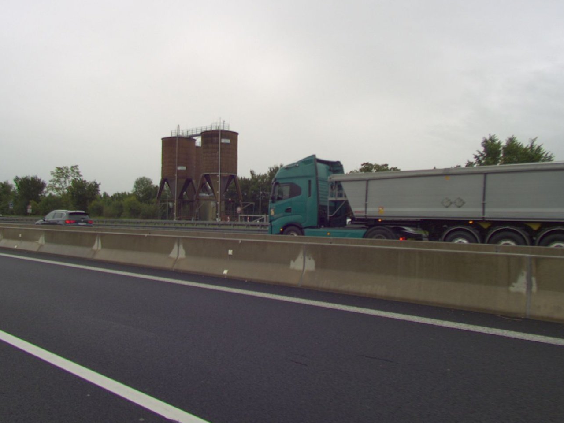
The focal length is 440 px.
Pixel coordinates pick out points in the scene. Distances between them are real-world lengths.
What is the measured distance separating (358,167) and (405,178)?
1843 millimetres

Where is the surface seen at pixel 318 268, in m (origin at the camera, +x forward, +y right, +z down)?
(8.15, 0.64, 1.00)

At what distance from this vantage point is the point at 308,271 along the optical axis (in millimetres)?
8236

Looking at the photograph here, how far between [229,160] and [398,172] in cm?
5647

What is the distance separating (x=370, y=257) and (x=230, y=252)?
2.96 metres

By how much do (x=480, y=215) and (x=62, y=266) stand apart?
42.0 ft

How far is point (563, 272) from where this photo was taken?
6.18 meters

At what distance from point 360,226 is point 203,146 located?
5711 cm

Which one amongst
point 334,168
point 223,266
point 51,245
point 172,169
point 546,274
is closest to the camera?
point 546,274

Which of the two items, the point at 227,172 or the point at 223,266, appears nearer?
the point at 223,266

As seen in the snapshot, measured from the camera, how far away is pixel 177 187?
76.1 meters

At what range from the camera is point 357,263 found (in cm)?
773

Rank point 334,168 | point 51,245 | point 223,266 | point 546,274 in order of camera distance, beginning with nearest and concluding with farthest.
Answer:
point 546,274 → point 223,266 → point 51,245 → point 334,168

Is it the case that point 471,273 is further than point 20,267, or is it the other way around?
point 20,267

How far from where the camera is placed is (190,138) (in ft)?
255

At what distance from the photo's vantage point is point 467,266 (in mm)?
6797

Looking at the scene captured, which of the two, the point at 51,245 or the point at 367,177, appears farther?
the point at 367,177

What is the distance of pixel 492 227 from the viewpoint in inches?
591

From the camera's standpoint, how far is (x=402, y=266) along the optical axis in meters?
7.34

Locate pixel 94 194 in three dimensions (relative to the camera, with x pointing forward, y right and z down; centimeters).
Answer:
(7593, -3384, -306)

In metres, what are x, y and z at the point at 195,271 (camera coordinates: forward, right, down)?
(9.65, -1.93, 1.29)

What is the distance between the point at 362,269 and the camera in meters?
7.71

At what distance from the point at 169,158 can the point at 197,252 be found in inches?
2746
